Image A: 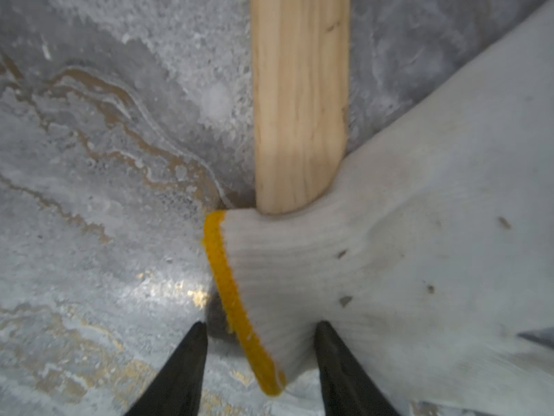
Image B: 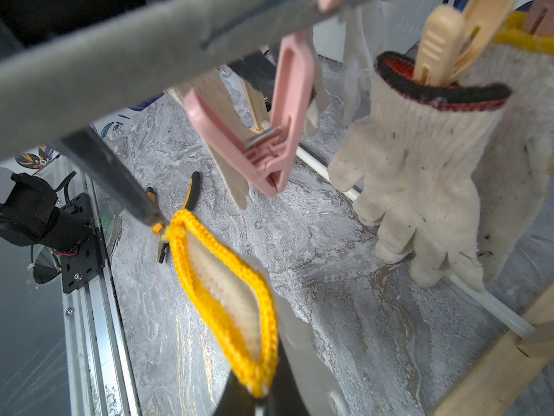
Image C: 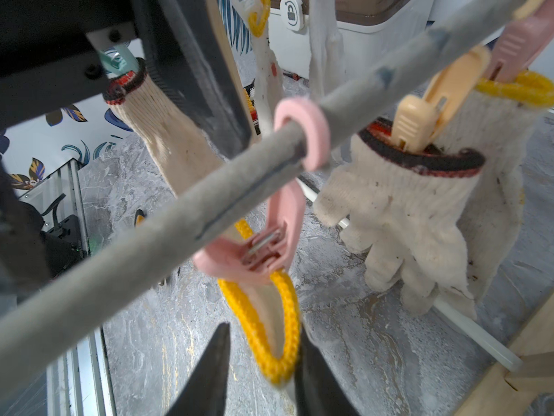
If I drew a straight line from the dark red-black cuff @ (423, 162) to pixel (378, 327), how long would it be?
distance from the dark red-black cuff @ (423, 162) to pixel (378, 327) is roughly 22.5 centimeters
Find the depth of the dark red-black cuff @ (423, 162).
Judging by eye, the dark red-black cuff @ (423, 162) is 12.0 centimeters from the camera.
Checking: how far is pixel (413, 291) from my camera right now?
In this image, the depth of pixel (413, 291) is roughly 28.6 centimeters.
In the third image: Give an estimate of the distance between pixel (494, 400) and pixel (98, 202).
Between pixel (494, 400) and pixel (98, 202), the distance is 67.1 centimeters.
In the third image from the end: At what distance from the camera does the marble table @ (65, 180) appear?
Looking through the camera, the marble table @ (65, 180) is about 8.6 centimeters away.
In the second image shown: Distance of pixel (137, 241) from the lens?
In camera coordinates, pixel (137, 241) has a depth of 40.2 centimeters.
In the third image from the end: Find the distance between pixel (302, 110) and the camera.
Looking through the camera, pixel (302, 110) is about 7.5 centimeters away.
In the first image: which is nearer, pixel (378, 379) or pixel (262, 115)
Between pixel (262, 115) and pixel (378, 379), the nearer to the camera turns out to be pixel (262, 115).
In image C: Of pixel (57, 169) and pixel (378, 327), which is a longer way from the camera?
Of pixel (57, 169) and pixel (378, 327), the more remote from the camera is pixel (57, 169).
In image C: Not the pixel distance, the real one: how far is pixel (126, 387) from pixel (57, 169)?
A string stretched from pixel (126, 387) to pixel (57, 169) would measure 57.2 centimeters.
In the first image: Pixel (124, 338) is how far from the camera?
The z-distance from the camera to pixel (124, 338) is 10.0 centimeters.
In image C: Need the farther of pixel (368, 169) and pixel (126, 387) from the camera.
In terms of distance to the camera, between pixel (368, 169) and pixel (126, 387) the larger belongs to pixel (126, 387).
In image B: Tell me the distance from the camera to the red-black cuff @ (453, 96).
The camera is separated from the red-black cuff @ (453, 96) by 10.9 centimeters.
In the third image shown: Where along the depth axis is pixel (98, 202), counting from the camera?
Looking through the camera, pixel (98, 202) is about 48.9 centimeters away.
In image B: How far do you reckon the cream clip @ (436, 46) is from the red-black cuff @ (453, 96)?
Measured in 3D, the distance from the cream clip @ (436, 46) to the red-black cuff @ (453, 96) is 2.2 centimeters.
